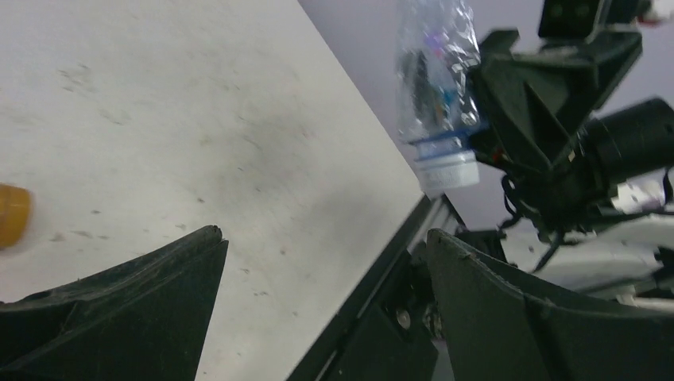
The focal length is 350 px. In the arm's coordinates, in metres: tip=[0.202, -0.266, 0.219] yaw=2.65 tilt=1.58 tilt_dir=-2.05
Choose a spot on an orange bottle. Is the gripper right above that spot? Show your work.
Orange bottle: pixel (15, 196)
Spot straight below the gripper: (144, 338)
Error right in the picture ≈ -0.115 m
Error up in the picture ≈ 0.053 m
Picture right, in the arm's axes = (cos(yaw), sin(yaw)) = (cos(2.65), sin(2.65)) = (-0.882, 0.472)
Picture up, in the arm's axes = (-sin(yaw), cos(yaw)) = (-0.472, -0.882)
Move = error right × picture right + error up × picture up = -0.115 × (-0.882, 0.472) + 0.053 × (-0.472, -0.882) = (0.076, -0.101) m
New position = tip + move = (0.202, -0.266) + (0.076, -0.101) = (0.278, -0.367) m
Length of the move = √(0.076² + (-0.101)²) = 0.126 m
Lined up (within 0.02 m)? 0.126 ≥ 0.02, so no
